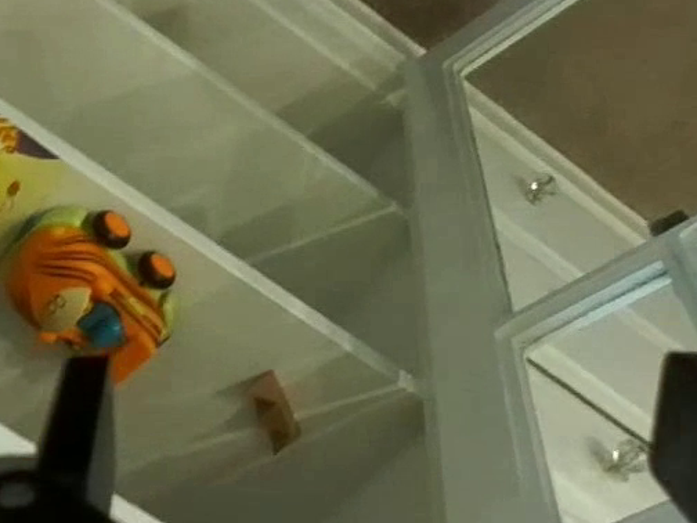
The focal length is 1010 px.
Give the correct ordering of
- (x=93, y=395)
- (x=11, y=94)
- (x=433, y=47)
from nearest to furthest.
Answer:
(x=93, y=395) → (x=11, y=94) → (x=433, y=47)

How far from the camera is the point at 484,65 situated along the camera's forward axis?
3.930 ft

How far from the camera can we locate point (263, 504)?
2.576 ft

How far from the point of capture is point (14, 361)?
0.732m

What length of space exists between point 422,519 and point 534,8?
654 mm

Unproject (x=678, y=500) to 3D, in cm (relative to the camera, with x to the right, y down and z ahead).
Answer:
(5.0, 3.6, 16.4)

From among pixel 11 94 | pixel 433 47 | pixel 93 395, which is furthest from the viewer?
pixel 433 47

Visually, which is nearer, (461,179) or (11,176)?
(11,176)

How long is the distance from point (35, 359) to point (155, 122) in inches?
11.56

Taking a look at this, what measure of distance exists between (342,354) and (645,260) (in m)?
0.211

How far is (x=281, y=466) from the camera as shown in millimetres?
782

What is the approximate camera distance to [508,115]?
1236 millimetres

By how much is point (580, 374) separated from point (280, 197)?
38.3cm

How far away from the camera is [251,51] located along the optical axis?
1145 millimetres

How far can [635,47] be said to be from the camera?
3.970 feet

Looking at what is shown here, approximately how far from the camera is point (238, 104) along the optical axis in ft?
3.036

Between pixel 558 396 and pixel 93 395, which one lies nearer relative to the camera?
pixel 93 395

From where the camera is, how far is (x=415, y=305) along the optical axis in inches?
33.75

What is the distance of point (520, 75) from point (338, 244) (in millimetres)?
360

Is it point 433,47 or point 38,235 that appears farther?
point 433,47

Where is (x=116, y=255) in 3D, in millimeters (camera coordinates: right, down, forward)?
(-154, -4, 661)

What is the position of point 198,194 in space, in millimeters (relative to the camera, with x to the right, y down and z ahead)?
(-146, -65, 974)

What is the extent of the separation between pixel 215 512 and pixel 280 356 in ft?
0.470
